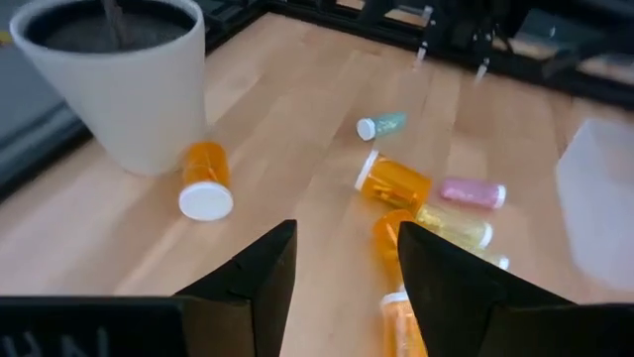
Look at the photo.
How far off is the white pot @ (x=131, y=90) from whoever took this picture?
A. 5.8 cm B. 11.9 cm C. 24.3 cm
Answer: C
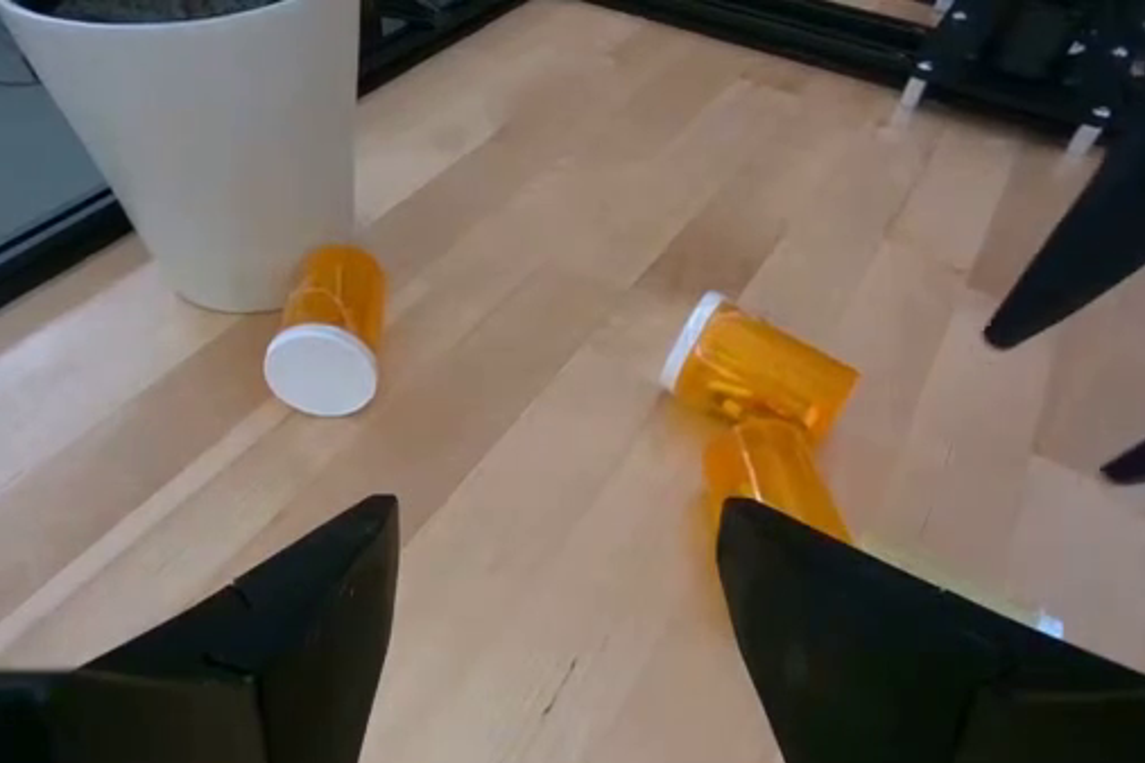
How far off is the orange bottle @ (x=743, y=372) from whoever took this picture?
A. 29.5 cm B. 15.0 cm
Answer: A
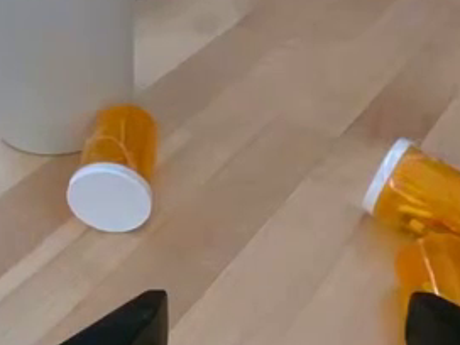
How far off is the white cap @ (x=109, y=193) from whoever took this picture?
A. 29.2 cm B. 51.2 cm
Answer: A
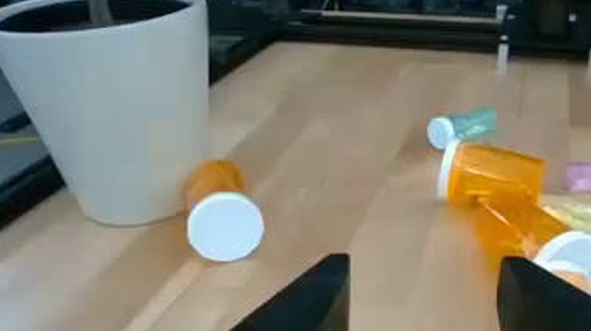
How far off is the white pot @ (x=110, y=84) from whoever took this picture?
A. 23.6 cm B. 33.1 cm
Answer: B
